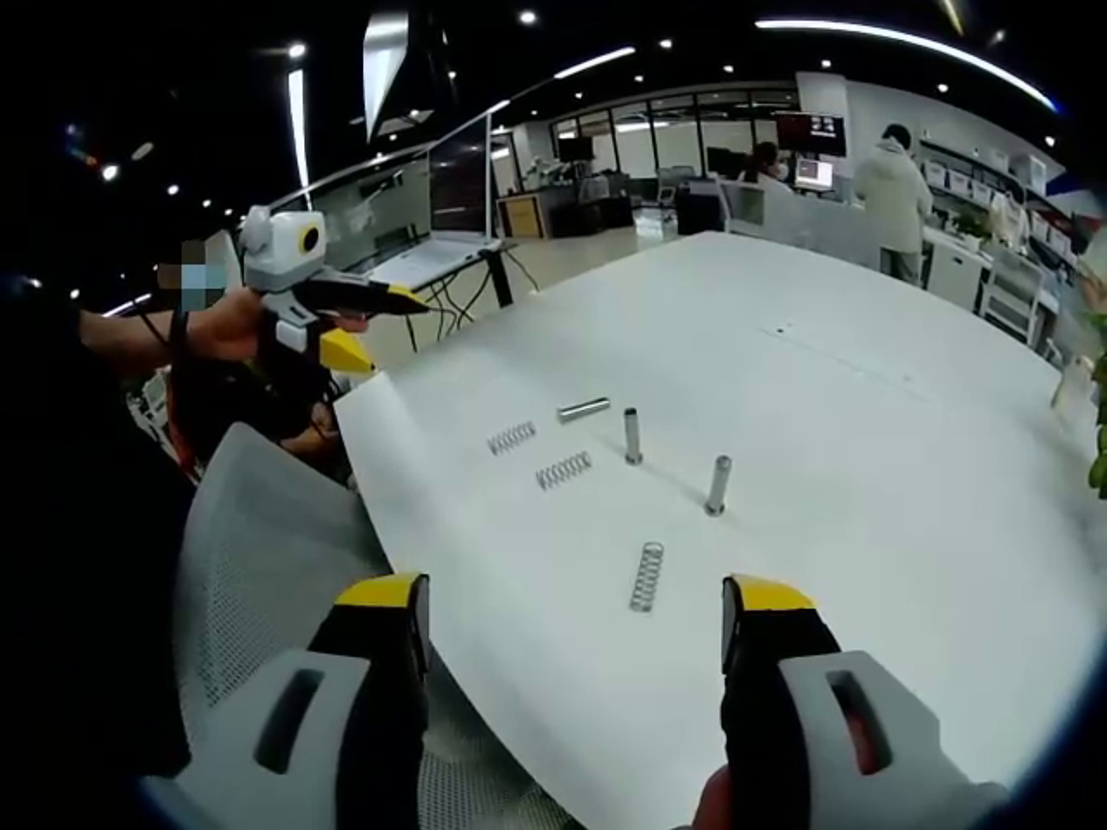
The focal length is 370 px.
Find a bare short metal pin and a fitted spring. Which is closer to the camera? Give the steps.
Bare short metal pin: at (716, 500), depth ≈ 27.1 cm
Fitted spring: at (575, 466), depth ≈ 35.2 cm
Depths: 27.1 < 35.2
Closer to the camera: bare short metal pin
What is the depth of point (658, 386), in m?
0.426
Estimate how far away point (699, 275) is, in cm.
70.8
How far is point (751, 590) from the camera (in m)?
0.074
